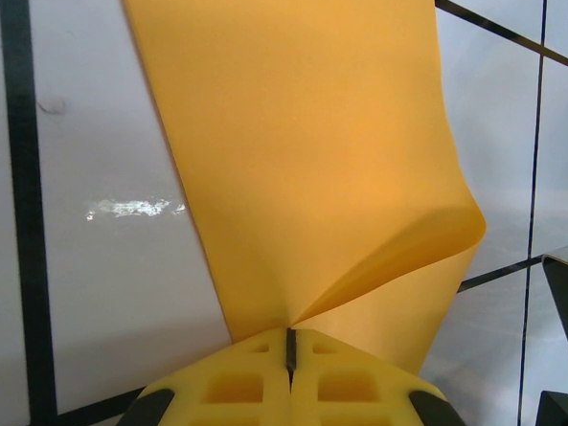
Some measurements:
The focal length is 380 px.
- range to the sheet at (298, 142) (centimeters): 9.3
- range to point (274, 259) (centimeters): 9.2
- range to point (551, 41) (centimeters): 17.7
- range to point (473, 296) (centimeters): 15.3
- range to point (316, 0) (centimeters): 9.3
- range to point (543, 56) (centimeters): 17.3
